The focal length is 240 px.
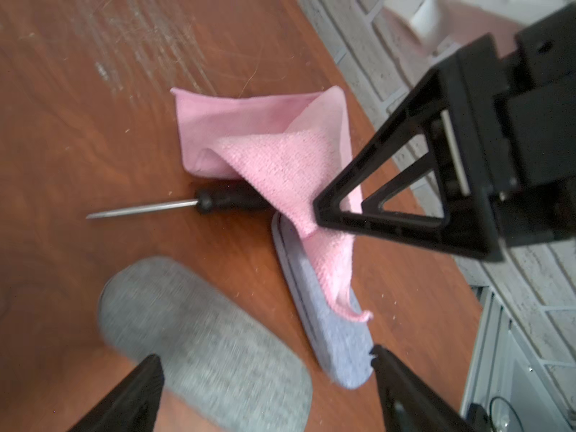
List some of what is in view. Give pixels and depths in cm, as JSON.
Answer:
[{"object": "blue-grey case", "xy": [327, 329], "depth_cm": 21.3}, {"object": "grey case", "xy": [200, 336], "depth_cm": 15.2}, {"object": "screwdriver", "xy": [154, 207], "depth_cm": 18.2}]

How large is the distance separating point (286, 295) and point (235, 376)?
8.5 centimetres

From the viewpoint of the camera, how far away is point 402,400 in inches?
3.05

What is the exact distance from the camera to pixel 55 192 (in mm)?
155

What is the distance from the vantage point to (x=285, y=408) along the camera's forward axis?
16.3 cm

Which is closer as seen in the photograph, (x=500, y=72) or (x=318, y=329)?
(x=500, y=72)

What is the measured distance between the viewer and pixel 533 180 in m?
0.09

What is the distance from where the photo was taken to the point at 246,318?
0.17 metres

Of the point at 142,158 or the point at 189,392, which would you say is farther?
the point at 142,158

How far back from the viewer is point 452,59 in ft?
0.31

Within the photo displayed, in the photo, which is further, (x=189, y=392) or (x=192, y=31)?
(x=192, y=31)

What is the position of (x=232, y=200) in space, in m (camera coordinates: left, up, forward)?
(0.049, 0.012, 0.207)

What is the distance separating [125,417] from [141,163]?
0.569ft

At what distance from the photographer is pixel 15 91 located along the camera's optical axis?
0.16 metres

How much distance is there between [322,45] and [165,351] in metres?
0.46

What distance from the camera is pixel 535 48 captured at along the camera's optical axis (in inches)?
3.41

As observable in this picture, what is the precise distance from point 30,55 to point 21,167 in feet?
0.29

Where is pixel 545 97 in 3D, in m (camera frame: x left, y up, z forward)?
(-0.083, 0.036, 0.084)
